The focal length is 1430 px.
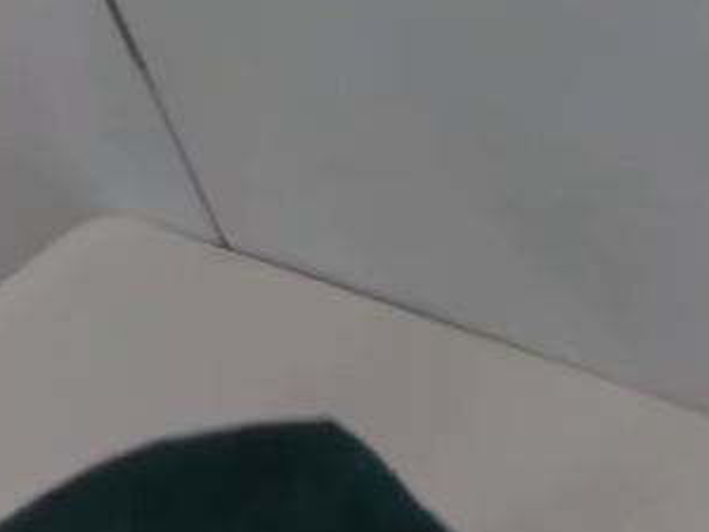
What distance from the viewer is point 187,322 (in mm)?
679

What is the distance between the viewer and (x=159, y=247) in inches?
29.21

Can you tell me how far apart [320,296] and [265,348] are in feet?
0.128

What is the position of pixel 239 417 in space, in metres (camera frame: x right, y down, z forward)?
(-0.049, 0.065, 0.610)

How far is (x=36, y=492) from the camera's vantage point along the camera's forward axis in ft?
2.001

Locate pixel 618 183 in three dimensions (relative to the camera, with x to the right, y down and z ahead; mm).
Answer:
(88, -28, 479)

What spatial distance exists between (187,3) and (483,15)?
15.9 cm

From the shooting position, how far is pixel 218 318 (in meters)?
0.675

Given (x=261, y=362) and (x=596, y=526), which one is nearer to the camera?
(x=596, y=526)

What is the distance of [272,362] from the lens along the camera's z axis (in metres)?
0.635

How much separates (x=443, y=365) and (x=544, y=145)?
0.462ft

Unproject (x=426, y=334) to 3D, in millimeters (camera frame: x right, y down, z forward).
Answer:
(31, 30, 621)

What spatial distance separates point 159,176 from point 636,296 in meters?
0.282

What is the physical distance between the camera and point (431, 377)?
0.597 m

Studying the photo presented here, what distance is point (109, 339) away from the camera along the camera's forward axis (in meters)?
0.687

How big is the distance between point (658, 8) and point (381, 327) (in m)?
0.254

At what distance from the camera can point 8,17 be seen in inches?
27.11

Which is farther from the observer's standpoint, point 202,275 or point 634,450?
point 202,275

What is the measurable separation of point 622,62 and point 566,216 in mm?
86

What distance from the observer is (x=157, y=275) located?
722 millimetres

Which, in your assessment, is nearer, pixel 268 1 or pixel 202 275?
pixel 268 1
